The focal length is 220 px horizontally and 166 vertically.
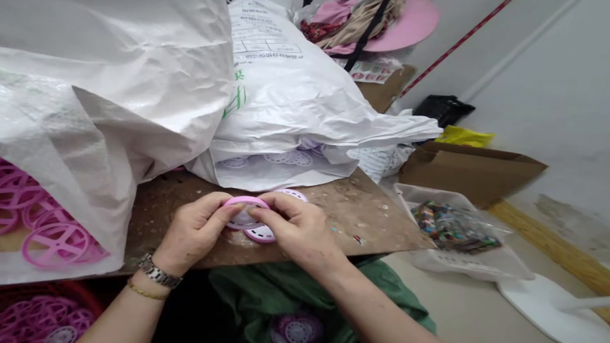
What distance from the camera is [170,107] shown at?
0.21 meters

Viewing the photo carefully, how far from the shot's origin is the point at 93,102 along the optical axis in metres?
0.12

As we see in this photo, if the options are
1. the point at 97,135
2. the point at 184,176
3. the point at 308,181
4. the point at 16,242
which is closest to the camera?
the point at 97,135

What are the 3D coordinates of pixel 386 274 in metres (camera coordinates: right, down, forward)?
(0.207, 0.371, 0.706)

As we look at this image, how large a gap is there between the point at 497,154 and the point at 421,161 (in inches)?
14.40

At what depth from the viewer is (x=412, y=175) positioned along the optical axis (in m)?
1.71

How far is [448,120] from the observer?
2.12 meters

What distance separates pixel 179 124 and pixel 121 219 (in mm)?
147

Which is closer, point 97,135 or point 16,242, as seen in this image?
point 97,135

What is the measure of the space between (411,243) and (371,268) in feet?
1.27

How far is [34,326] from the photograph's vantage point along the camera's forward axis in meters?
0.38

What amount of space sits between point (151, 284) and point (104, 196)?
0.13m

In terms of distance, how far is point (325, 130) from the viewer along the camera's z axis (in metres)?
0.42

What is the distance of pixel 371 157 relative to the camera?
1225mm

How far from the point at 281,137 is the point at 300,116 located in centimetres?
5.5

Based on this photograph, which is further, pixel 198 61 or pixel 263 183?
pixel 263 183

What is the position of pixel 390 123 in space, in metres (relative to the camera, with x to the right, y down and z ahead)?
(0.134, -0.107, 0.437)

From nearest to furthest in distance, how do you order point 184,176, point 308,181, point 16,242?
point 16,242 → point 184,176 → point 308,181

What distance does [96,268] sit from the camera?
20.2cm

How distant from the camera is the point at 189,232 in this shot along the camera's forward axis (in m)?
0.20

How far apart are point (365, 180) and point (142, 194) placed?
44.4 centimetres

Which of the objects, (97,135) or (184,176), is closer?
(97,135)

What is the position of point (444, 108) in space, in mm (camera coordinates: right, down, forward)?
(979, -629, 2074)
